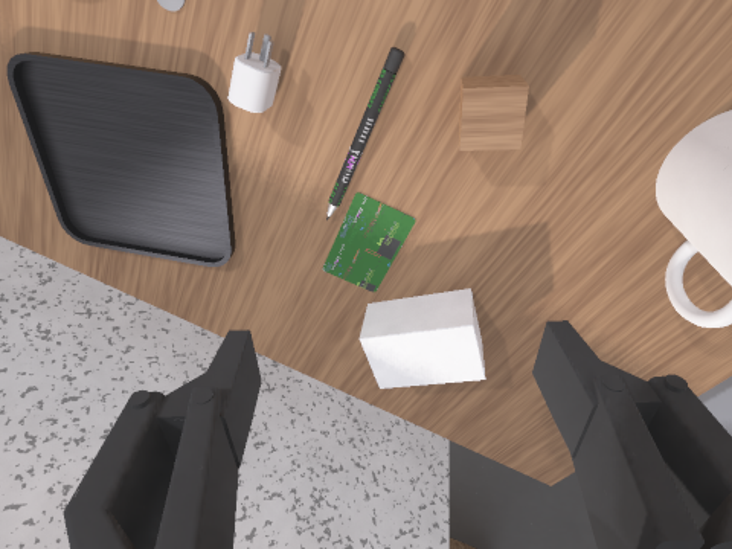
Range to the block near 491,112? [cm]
Estimated at 25.7 centimetres.
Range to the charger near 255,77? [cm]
Estimated at 26.8 centimetres.
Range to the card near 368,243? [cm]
Estimated at 36.4 centimetres.
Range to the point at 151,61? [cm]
Estimated at 30.7 centimetres.
